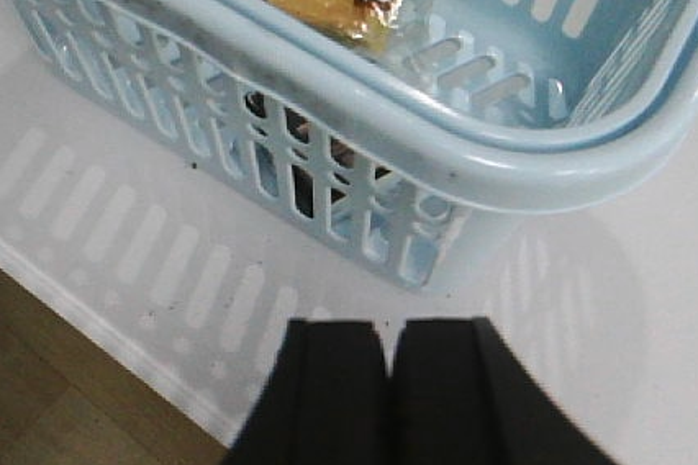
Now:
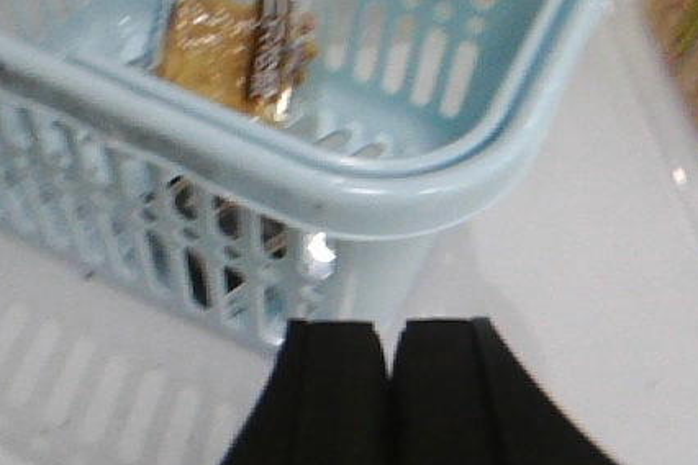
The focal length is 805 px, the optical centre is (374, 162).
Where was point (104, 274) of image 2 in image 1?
[208, 166]
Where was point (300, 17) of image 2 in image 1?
out of view
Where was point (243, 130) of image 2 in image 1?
[373, 81]
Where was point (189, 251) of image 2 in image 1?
[297, 166]
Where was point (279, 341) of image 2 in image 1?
[374, 261]
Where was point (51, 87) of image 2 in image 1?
[178, 11]
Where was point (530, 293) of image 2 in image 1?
[633, 236]
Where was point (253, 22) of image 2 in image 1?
out of view
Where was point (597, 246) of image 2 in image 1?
out of view
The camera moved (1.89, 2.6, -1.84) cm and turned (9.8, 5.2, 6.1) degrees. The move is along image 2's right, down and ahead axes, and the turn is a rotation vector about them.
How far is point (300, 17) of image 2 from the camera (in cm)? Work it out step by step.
In image 1: out of view, so can't triangulate
Estimated depth: about 43.2 cm
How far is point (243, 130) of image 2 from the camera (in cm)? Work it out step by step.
In image 1: (373, 81)
Lens distortion: small
With the camera's turn undone = (373, 81) rotated by (-9.8, -5.2, -6.1) degrees = (298, 223)
Disparity in y = 223 - 130 = 93 px
Pixels from centre = 223 - 162 = 61 px
Depth = (focal length * move down - pixels from centre * move ahead) / disparity = (805 * 2.6 - 61 * (-1.84)) / 93 = (2093 - (-112.24)) / 93 = 2205.24 / 93 = 23.7 cm
